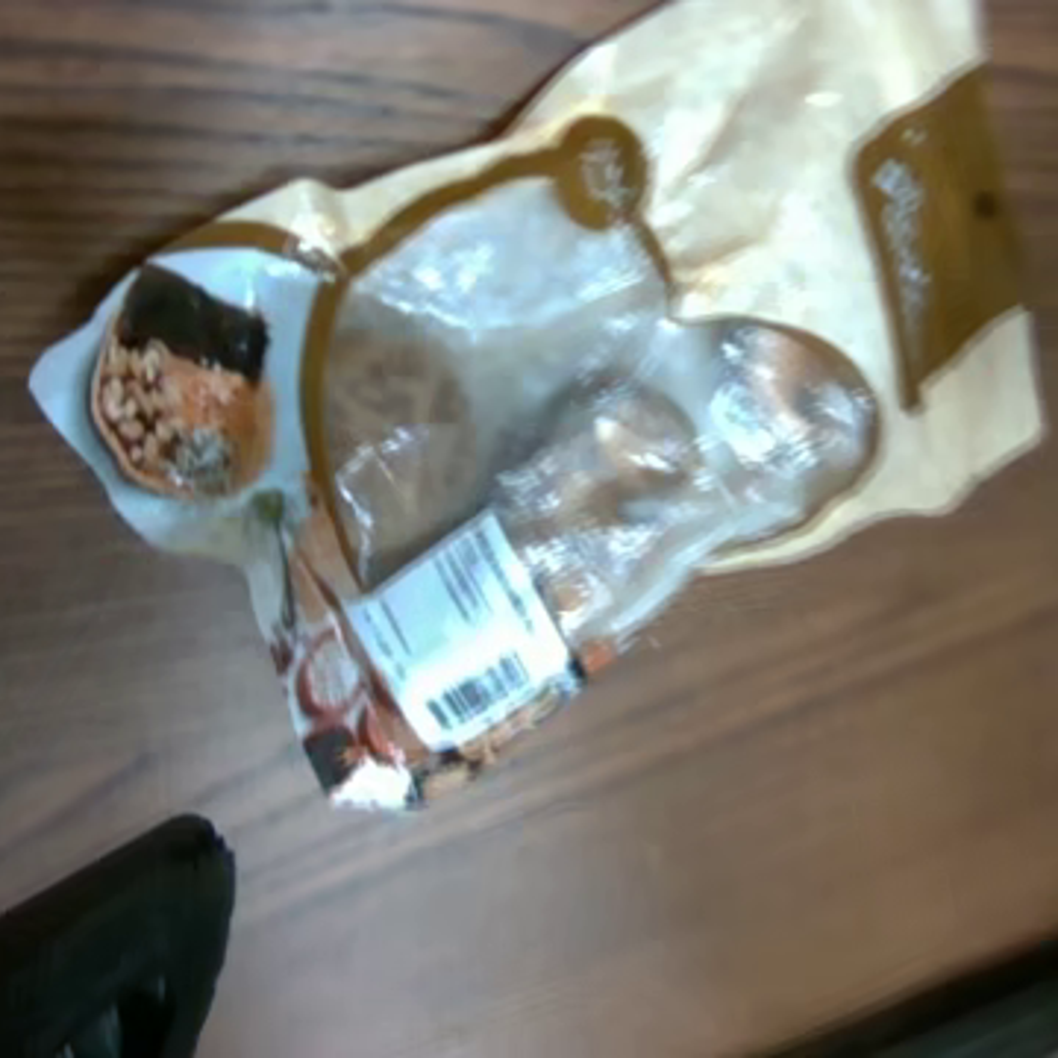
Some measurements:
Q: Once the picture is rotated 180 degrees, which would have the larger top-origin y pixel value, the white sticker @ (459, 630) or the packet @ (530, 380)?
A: the packet
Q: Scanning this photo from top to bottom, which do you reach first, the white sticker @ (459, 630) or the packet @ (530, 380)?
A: the packet
